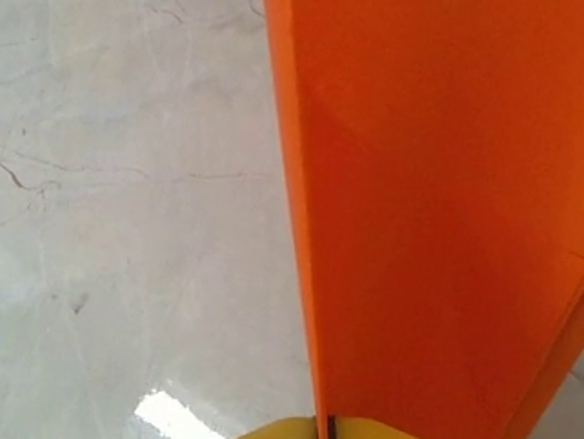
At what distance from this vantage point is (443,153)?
0.329ft

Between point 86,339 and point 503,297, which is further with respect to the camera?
point 86,339

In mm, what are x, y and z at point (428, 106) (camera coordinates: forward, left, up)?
(102, -20, 16)

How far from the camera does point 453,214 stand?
99mm

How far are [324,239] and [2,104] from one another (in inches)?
2.94

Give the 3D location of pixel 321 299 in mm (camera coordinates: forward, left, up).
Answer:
(105, -4, -12)

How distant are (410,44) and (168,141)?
1.77 inches

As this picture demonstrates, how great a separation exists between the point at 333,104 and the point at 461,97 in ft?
0.063

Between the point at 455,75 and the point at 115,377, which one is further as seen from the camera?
the point at 115,377

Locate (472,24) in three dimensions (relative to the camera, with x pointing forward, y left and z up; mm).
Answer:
(100, -26, 28)

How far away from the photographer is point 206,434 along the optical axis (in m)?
0.113

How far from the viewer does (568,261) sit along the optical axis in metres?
0.094

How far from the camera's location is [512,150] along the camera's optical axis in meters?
0.097

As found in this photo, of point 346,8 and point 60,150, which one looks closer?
point 346,8

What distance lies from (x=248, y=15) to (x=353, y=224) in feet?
0.139

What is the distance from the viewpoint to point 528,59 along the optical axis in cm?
9.7

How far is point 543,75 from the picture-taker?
0.096 m

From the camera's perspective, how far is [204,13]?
12.4cm

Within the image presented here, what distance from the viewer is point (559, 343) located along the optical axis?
0.094m

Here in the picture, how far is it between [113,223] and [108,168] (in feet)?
0.033

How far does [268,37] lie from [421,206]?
0.040 metres
